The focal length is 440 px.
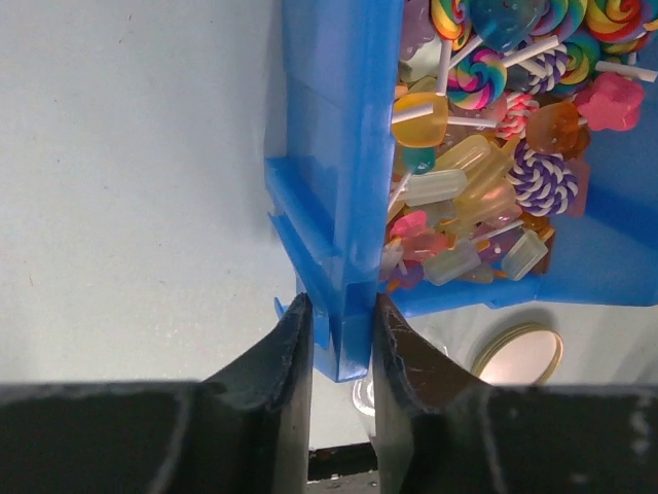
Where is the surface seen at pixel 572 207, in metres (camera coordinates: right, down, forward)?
(0.115, -0.019, 0.202)

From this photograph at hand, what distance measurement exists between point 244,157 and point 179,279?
0.235ft

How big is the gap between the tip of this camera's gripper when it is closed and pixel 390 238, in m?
0.06

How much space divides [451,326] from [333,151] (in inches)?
8.66

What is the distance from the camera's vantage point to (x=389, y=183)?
0.364ft

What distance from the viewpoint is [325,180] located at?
14.8 cm

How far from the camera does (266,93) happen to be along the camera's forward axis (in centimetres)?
20.0

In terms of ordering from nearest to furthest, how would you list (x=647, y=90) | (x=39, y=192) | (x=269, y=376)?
(x=269, y=376), (x=647, y=90), (x=39, y=192)

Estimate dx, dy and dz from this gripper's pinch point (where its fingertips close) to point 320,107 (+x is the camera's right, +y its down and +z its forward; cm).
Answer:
(-0.8, -6.3, -0.6)

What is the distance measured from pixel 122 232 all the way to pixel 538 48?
190 millimetres

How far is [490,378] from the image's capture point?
0.35 metres

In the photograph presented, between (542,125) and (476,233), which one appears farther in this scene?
(476,233)

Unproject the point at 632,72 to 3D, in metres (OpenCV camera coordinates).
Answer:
(0.115, -0.066, 0.160)

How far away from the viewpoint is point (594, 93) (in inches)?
6.46

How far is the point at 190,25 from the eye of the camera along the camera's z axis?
0.587ft

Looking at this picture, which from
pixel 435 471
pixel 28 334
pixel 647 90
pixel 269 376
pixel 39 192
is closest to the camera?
pixel 435 471

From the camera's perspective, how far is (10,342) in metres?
0.22

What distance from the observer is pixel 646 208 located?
17.6 centimetres

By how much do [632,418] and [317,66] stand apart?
13.3 cm

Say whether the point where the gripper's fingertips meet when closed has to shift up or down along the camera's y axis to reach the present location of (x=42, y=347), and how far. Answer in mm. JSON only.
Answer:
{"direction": "down", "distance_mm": 31}

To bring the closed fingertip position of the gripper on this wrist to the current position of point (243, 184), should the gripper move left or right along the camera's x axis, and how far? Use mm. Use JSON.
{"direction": "left", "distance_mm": 47}

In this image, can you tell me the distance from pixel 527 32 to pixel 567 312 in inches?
10.91

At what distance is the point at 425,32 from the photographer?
0.478 ft

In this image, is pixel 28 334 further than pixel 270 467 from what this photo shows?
Yes

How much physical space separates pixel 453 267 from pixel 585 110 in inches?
3.51

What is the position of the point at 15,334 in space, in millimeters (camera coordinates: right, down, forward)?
(-148, 42, 216)

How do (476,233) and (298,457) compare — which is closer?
(298,457)
